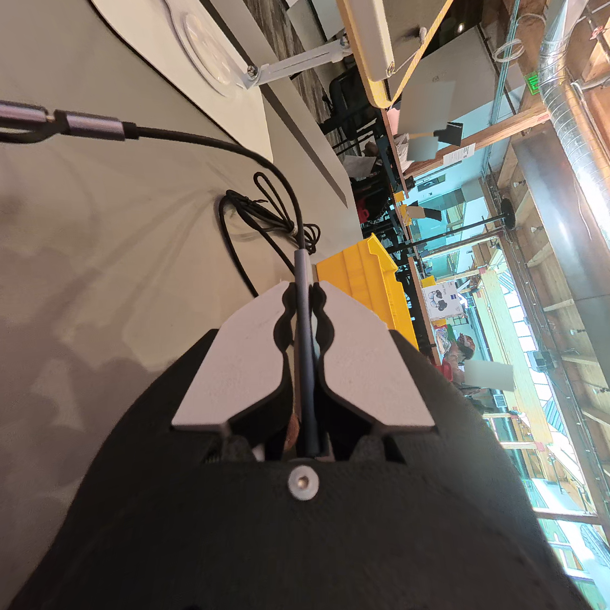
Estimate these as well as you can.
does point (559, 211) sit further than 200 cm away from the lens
Yes.
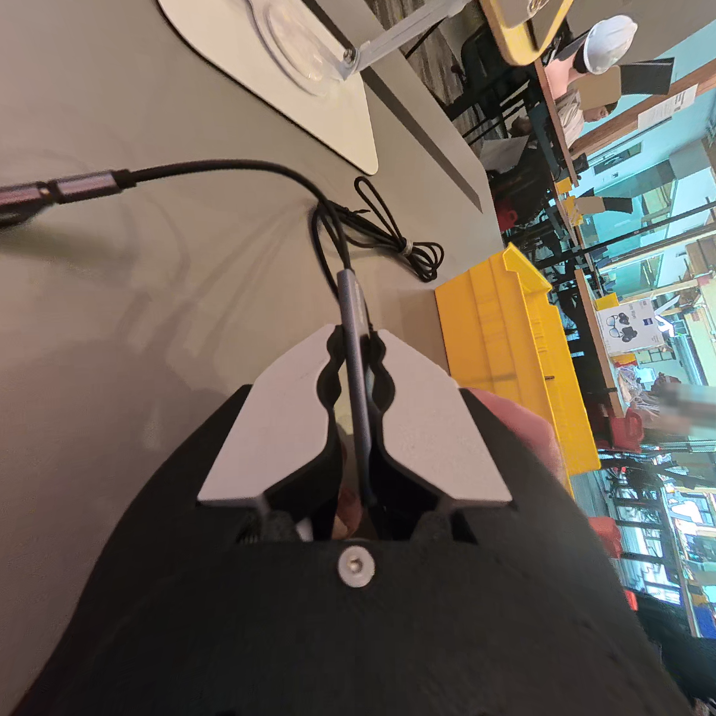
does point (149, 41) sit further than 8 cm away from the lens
Yes.
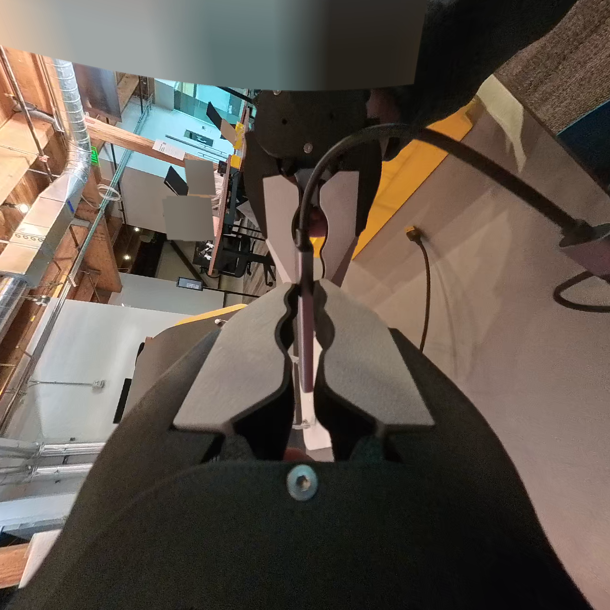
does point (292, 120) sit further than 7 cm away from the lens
Yes.
